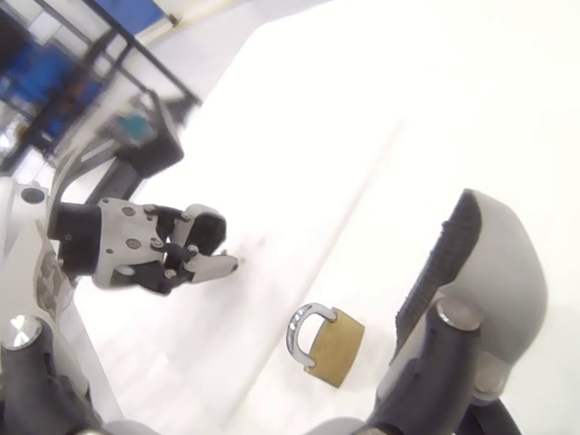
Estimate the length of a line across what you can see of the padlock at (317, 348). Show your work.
Physical size ≈ 4.4 cm
Opposite edges: (306, 371), (338, 310)
Size in the image = √((338 − 306)² + (371 − 310)²) = 69 px
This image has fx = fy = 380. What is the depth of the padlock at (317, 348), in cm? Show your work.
Depth = focal length × physical size ÷ size in the image = 380 × 4.4 ÷ 69 = 24.2 cm
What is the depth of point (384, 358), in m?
0.23
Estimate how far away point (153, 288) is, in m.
0.32
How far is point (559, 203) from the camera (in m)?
0.21
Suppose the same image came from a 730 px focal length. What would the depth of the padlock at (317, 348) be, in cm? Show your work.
Depth = focal length × physical size ÷ size in the image = 730 × 4.4 ÷ 69 = 46.6 cm
